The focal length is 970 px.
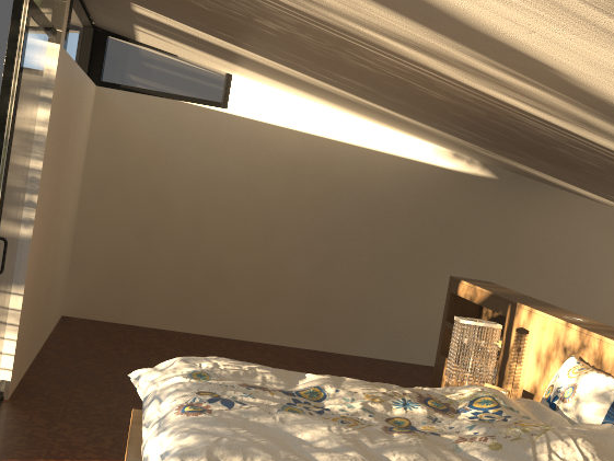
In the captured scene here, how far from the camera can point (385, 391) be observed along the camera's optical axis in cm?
414

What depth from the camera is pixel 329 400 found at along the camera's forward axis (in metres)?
4.00

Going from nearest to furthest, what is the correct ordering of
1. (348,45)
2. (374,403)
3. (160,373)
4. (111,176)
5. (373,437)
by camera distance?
(373,437) < (374,403) < (160,373) < (348,45) < (111,176)

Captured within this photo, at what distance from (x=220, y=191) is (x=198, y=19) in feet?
8.34

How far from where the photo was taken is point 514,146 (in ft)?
23.1

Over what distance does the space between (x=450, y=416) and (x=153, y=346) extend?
401 cm

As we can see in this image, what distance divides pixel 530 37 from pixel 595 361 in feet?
5.36

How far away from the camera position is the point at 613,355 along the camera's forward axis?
4.40 metres

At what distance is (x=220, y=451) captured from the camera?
300cm

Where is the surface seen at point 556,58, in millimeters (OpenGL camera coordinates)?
(1042, 716, -4034)

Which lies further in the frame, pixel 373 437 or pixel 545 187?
pixel 545 187

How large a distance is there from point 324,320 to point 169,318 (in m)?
1.38

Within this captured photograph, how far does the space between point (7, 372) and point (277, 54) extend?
2.67m

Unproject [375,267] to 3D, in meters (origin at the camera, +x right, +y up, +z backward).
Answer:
(0.62, -0.34, -8.68)

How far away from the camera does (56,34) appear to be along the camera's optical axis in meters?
5.27

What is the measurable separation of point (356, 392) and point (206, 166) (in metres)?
4.63

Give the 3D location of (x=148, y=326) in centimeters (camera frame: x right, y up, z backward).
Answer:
(-138, -84, -842)

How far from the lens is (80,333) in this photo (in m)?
7.64

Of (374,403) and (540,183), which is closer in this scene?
(374,403)

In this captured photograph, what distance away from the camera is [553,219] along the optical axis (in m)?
8.90

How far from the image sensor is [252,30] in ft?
19.1

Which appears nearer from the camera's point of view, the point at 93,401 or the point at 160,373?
the point at 160,373

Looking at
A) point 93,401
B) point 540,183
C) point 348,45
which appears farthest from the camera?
point 540,183
